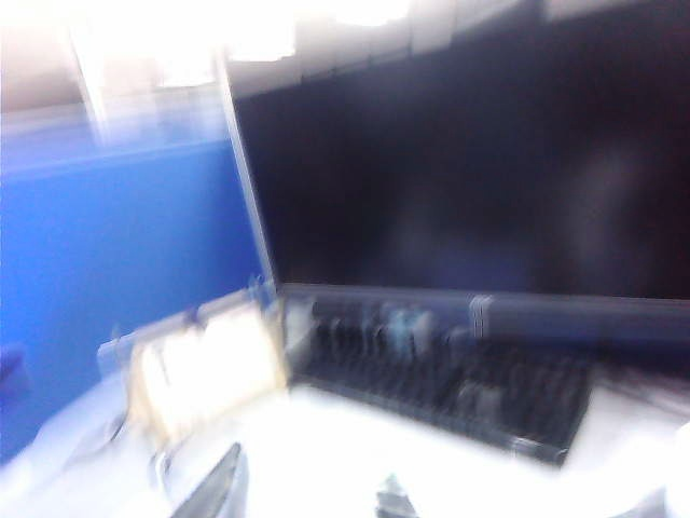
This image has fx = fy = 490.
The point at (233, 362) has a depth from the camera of seventy centimetres.
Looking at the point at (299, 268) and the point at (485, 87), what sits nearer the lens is the point at (485, 87).
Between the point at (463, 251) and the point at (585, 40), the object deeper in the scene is the point at (463, 251).
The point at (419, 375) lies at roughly sixty-four centimetres from the camera.
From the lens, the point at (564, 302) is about fifty-five centimetres away.
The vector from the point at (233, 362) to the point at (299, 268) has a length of sixteen centimetres.
